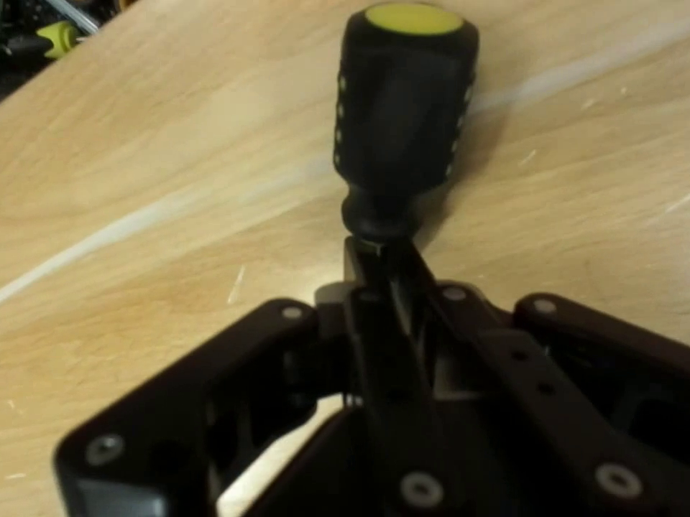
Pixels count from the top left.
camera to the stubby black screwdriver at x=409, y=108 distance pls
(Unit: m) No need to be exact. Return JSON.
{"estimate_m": 0.13}
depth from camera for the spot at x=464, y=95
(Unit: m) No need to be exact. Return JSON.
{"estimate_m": 0.13}
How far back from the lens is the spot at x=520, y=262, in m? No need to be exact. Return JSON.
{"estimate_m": 0.18}
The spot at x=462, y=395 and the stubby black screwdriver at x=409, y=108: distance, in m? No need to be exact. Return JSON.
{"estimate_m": 0.07}
